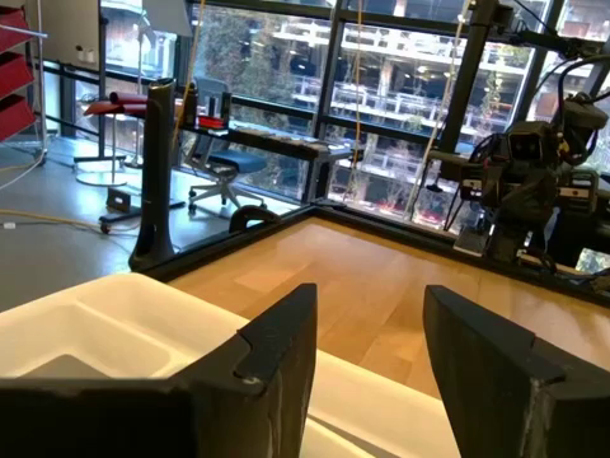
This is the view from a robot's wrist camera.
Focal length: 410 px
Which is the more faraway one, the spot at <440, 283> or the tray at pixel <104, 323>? the spot at <440, 283>
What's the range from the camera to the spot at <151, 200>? 2.28 meters
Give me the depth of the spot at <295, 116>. 3.61 meters
